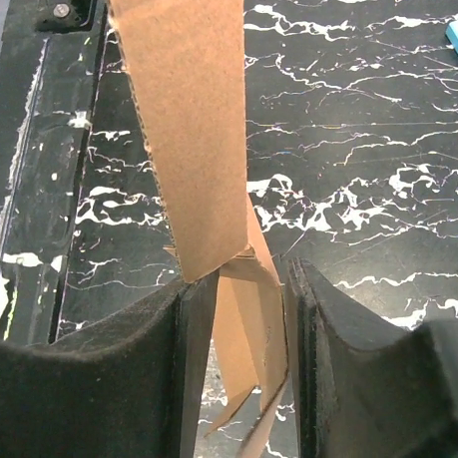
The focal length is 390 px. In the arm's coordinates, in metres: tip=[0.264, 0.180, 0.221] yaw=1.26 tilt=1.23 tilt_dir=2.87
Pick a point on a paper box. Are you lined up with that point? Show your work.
Paper box: at (179, 26)
Going straight down, the gripper lands at: (247, 266)
Gap right in the picture ~ 0.000 m
Gap up in the picture ~ 0.018 m
Picture right, in the arm's axes = (cos(yaw), sin(yaw)) = (cos(1.26), sin(1.26)) = (0.306, 0.952)
Picture up, in the arm's axes = (-sin(yaw), cos(yaw)) = (-0.952, 0.306)
Move = gap right * picture right + gap up * picture up = 0.000 * (0.306, 0.952) + 0.018 * (-0.952, 0.306) = (-0.017, 0.006) m
Goal = tip + move = (0.264, 0.180) + (-0.017, 0.006) = (0.247, 0.186) m
Length of the move = sqrt((-0.017)**2 + 0.006**2) = 0.018 m
Lined up (within 0.02 m)? 0.018 < 0.02, so yes
